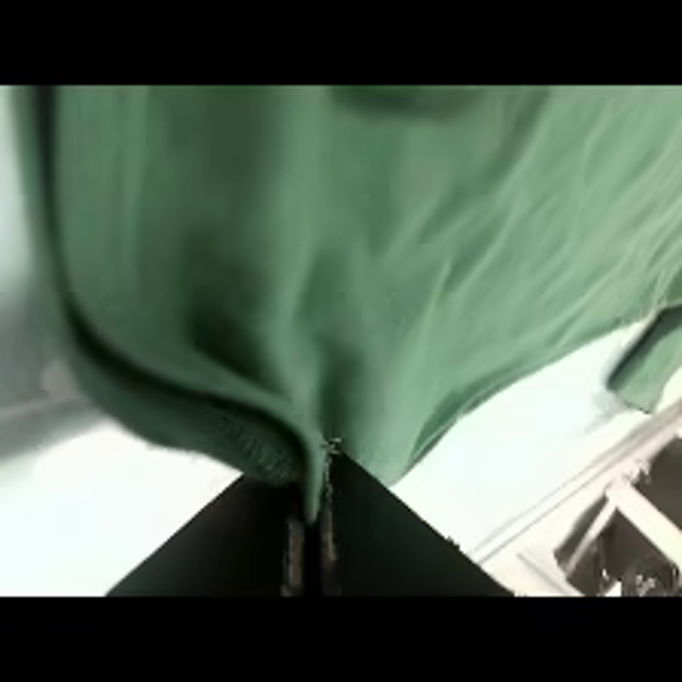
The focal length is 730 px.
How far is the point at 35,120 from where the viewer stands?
4.14 inches

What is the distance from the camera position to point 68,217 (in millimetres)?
117

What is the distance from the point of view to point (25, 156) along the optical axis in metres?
0.107

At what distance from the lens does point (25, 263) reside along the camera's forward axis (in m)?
0.117

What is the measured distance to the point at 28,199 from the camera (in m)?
0.111

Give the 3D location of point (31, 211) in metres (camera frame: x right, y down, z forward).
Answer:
(-0.044, -0.022, 0.113)

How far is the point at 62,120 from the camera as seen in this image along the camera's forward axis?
4.23 inches

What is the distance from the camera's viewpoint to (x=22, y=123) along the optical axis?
0.342 feet

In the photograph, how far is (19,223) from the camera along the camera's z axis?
0.370 feet

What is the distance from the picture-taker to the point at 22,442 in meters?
0.138

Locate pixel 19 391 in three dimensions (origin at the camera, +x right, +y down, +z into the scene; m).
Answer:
(-0.053, 0.007, 0.131)

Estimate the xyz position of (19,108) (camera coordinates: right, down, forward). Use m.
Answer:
(-0.042, -0.034, 0.103)
